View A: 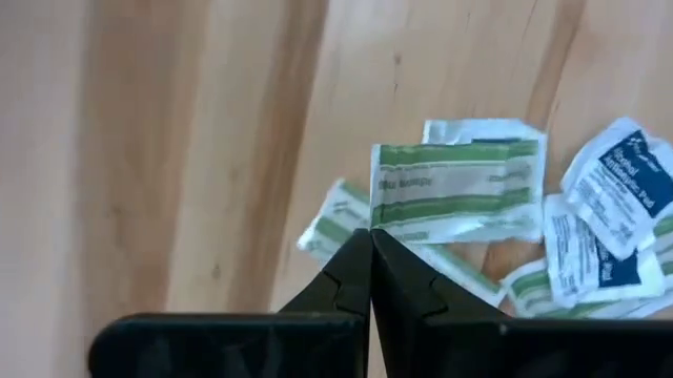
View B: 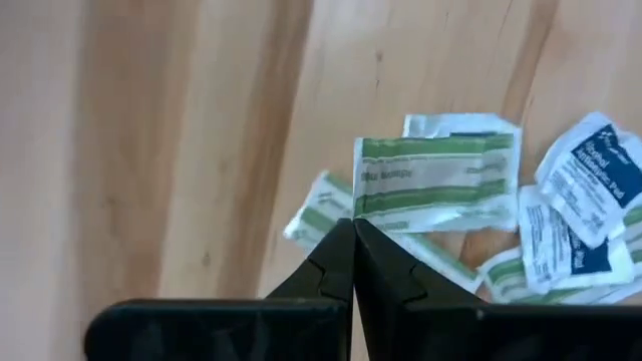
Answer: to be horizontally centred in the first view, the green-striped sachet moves left.
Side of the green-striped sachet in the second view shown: right.
